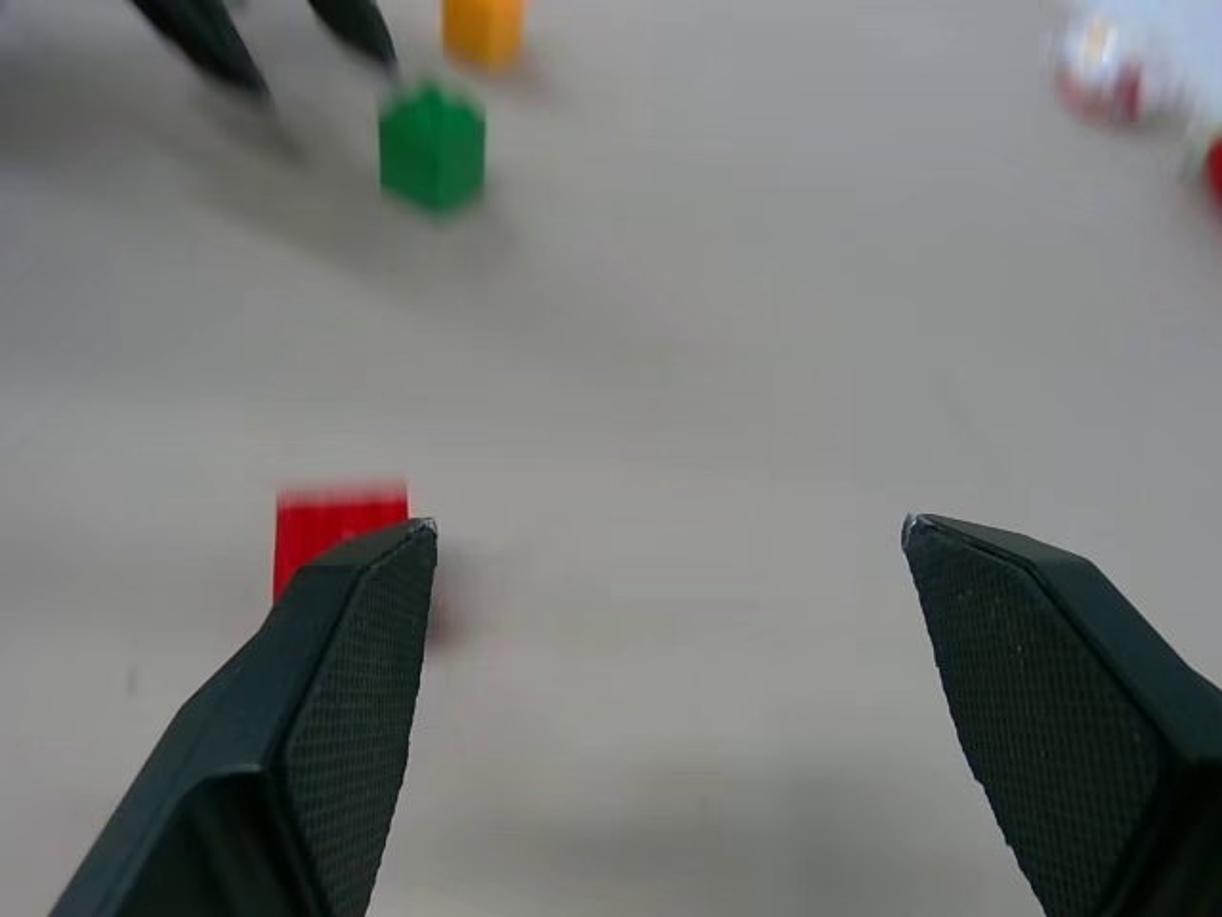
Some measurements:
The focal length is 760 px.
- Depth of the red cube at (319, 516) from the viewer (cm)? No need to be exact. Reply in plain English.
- From where the picture was taken, the red cube at (319, 516) is about 17 centimeters away.
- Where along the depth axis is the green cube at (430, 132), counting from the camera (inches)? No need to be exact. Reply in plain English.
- Measured from the camera, the green cube at (430, 132) is 11 inches away.
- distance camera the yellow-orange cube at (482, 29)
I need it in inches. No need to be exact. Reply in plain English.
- The distance between the lens and the yellow-orange cube at (482, 29) is 15 inches.
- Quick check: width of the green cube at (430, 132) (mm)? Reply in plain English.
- The true width of the green cube at (430, 132) is 40 millimeters.
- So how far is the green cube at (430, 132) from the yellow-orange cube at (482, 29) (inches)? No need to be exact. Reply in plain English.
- The green cube at (430, 132) and the yellow-orange cube at (482, 29) are 5 inches apart.
